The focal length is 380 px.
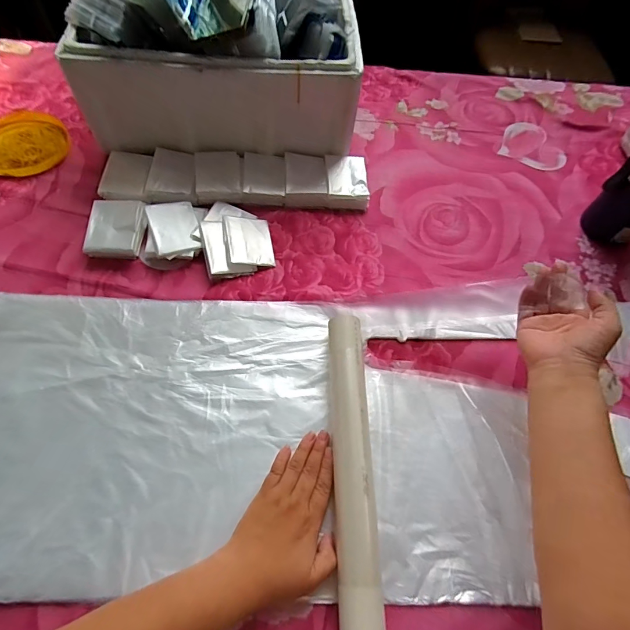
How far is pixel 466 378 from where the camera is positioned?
1.501 feet

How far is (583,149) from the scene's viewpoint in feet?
2.20

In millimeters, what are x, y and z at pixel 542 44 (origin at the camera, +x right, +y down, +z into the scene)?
(727, -864, 1212)

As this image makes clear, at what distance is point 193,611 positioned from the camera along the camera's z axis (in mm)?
285

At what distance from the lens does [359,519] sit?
353 mm

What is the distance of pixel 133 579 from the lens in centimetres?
34.7

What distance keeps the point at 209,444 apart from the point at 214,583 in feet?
0.44

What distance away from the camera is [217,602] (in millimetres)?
294

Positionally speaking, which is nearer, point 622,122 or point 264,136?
point 264,136

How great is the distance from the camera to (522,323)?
0.41m

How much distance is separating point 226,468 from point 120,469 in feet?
0.35

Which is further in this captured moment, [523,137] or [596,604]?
[523,137]

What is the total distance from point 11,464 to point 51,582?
4.83 inches

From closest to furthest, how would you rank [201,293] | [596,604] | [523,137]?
1. [596,604]
2. [201,293]
3. [523,137]

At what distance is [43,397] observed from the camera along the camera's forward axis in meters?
0.42

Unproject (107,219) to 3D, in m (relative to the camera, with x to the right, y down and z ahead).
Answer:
(-0.280, -0.129, 0.512)

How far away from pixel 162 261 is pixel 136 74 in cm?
24.0

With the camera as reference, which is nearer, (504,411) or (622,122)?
(504,411)

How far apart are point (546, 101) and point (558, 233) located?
33.0 cm

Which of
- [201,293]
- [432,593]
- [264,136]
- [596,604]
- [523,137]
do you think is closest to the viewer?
[596,604]

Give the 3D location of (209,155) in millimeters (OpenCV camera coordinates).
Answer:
(-162, -245, 582)

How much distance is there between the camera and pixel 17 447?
395 mm

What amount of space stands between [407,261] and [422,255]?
0.090ft
